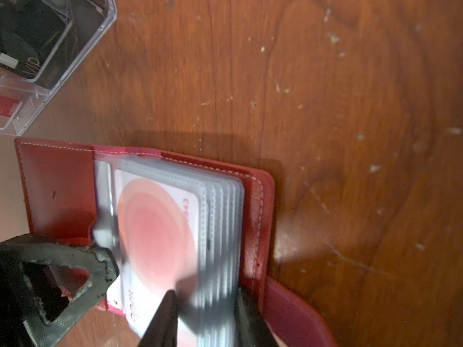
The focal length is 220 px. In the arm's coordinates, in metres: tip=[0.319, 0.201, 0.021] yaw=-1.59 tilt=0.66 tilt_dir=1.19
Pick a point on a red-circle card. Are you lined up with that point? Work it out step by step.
Red-circle card: pixel (156, 228)
Going straight down, the gripper lands at: (205, 302)
Gap right in the image ≈ -0.021 m
Gap up in the image ≈ 0.028 m
Image right, in the arm's axes = (cos(yaw), sin(yaw)) = (cos(-1.59), sin(-1.59)) = (-0.019, -1.000)
Image up, in the arm's axes = (-sin(yaw), cos(yaw)) = (1.000, -0.019)
Move = gap right · image right + gap up · image up = -0.021 · (-0.019, -1.000) + 0.028 · (1.000, -0.019) = (0.028, 0.020) m
Goal = tip + move = (0.319, 0.201) + (0.028, 0.020) = (0.347, 0.221) m
Distance to move = √(0.028² + 0.020²) = 0.034 m
Lined up (within 0.02 m)? 0.034 ≥ 0.02, so no
